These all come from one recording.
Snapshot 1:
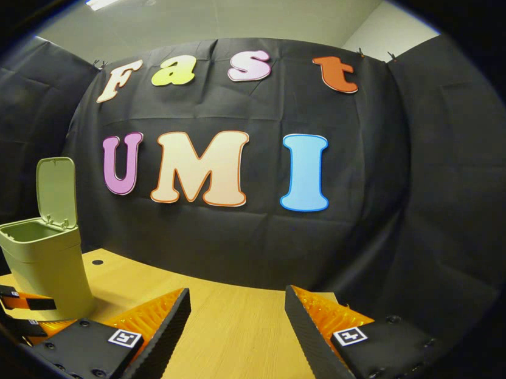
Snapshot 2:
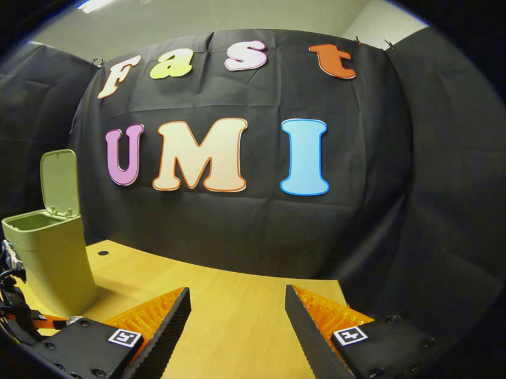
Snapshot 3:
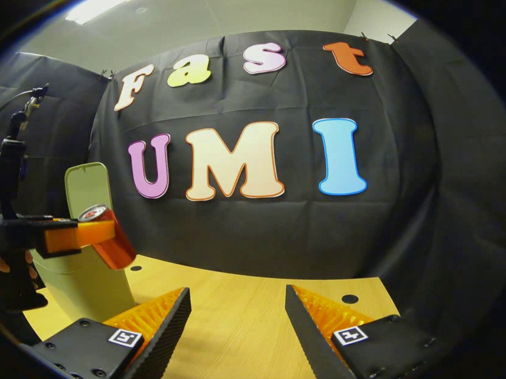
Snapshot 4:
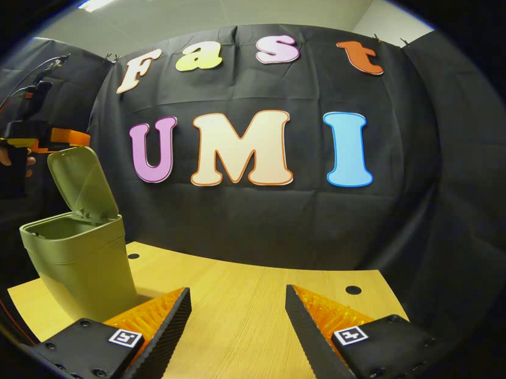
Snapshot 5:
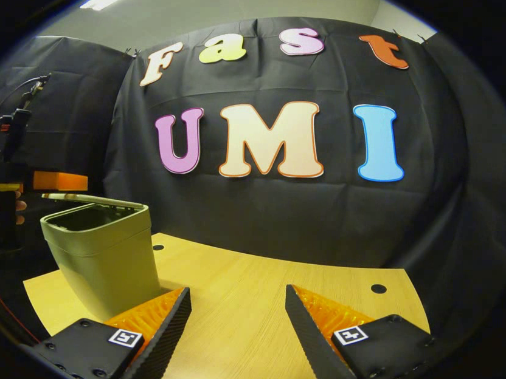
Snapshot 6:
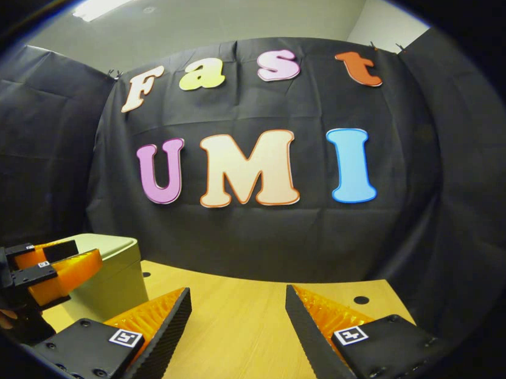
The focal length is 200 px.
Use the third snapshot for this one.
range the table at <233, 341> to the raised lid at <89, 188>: 0.59 m.
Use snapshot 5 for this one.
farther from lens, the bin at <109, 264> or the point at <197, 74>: The point at <197, 74>.
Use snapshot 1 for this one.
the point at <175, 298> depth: 0.12 m.
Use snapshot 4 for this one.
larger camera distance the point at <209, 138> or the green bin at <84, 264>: The point at <209, 138>.
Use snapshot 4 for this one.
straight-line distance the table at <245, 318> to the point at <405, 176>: 0.78 m.
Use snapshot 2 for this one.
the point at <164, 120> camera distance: 0.75 m.
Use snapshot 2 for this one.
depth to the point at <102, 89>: 0.80 m.
